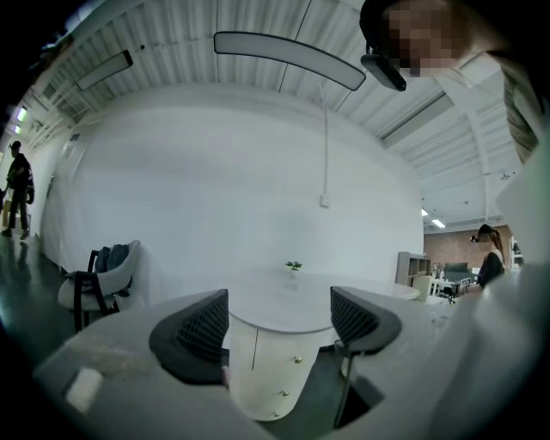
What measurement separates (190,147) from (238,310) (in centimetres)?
114.3

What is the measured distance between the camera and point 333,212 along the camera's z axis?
1.027 metres

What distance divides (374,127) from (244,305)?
7.308 ft

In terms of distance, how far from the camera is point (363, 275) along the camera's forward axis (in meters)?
1.028

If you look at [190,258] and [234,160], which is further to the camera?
[234,160]

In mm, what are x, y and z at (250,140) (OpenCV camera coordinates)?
(-229, -669, 940)

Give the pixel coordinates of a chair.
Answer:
(100,279)

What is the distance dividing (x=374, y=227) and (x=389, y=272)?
1.927 feet

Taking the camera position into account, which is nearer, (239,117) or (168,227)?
(168,227)

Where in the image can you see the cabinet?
(270,369)

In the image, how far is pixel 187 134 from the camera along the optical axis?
82.5 cm

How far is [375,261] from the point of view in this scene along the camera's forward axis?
3.568ft

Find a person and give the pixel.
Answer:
(17, 186)

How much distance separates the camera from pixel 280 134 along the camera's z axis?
1.012 metres

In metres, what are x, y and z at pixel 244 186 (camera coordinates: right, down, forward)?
(-0.242, -0.258, 0.884)

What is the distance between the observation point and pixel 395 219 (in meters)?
1.250

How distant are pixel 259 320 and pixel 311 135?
1.402 m

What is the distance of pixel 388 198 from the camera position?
49.48 inches

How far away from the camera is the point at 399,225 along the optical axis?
4.129ft
